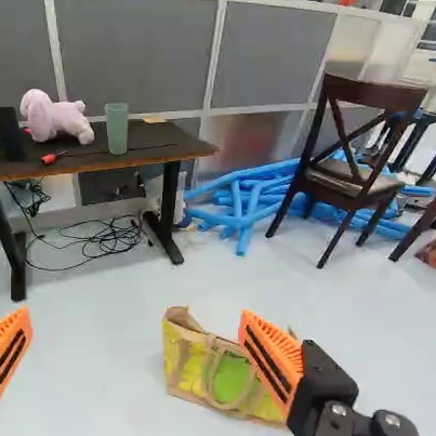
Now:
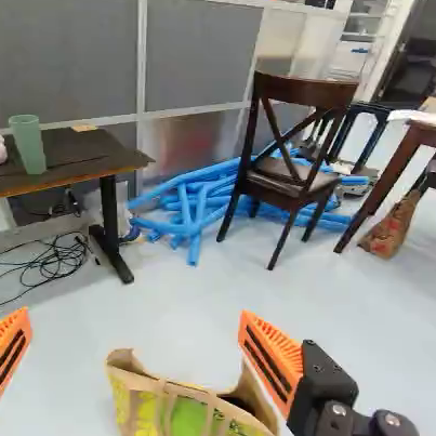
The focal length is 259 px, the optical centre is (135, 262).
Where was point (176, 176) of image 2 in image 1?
[231, 173]
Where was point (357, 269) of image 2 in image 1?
[411, 278]
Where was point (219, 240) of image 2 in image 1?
[268, 236]
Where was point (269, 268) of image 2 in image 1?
[319, 267]
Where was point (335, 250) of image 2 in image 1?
[391, 257]
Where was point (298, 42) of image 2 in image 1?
[370, 48]
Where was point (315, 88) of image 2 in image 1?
[384, 90]
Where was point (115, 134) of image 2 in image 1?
[182, 127]
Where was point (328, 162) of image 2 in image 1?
[392, 170]
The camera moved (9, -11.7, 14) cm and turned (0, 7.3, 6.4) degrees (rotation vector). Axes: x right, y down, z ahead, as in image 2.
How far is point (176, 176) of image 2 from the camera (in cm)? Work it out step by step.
In image 1: (231, 173)
Lens distortion: small
With the camera's turn undone = (231, 173) rotated by (0, -7.3, -6.4) degrees = (185, 168)
Shift in x = 185 - 176 = 9 px, too small to triangulate
Depth by eye ≈ 185.0 cm
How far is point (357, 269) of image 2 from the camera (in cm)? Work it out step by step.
In image 1: (411, 278)
Lens distortion: too large to triangulate
Depth by eye ≈ 150.8 cm
